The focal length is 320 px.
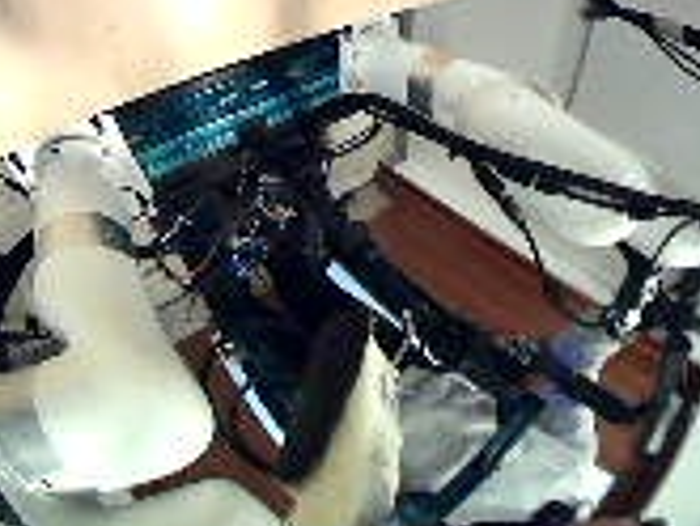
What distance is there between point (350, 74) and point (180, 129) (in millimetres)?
269

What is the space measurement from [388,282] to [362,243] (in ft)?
1.585

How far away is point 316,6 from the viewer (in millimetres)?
286

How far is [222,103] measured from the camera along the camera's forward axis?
35.9 centimetres

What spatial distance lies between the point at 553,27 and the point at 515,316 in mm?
1227

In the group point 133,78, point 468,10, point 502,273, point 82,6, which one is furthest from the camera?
point 502,273

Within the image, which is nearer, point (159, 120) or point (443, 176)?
point (159, 120)

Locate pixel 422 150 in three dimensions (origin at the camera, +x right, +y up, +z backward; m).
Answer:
(0.415, 0.605, -1.734)

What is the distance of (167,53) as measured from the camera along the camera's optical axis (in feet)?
0.758

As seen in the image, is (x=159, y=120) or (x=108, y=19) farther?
(x=159, y=120)

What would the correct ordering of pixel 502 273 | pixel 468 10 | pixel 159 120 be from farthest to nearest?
pixel 502 273, pixel 468 10, pixel 159 120

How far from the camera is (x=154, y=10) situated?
193mm

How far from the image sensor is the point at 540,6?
2.431 feet

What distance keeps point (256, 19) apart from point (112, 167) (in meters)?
0.240

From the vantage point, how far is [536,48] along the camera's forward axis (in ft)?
2.868

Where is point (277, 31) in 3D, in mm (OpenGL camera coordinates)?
(-83, 244, -283)

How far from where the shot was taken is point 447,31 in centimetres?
106.7

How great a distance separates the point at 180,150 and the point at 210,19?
0.187 metres

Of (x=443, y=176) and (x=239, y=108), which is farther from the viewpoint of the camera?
(x=443, y=176)

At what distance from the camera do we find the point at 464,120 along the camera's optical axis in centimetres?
30.6

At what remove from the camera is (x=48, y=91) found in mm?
189

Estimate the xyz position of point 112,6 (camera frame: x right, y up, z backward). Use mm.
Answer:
(-210, 188, -168)

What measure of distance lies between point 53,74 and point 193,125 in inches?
7.42
